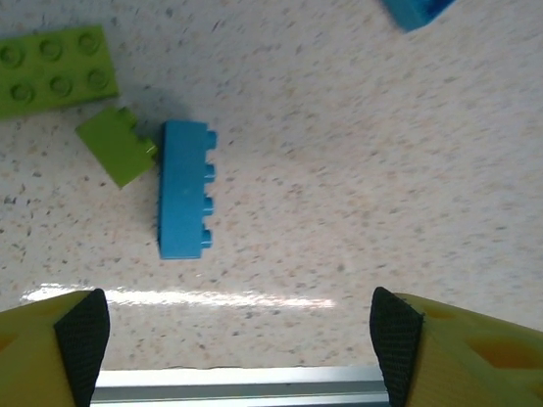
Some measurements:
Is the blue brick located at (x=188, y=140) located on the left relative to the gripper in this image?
yes
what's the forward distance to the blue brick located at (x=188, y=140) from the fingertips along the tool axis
Around 0.09 meters to go.
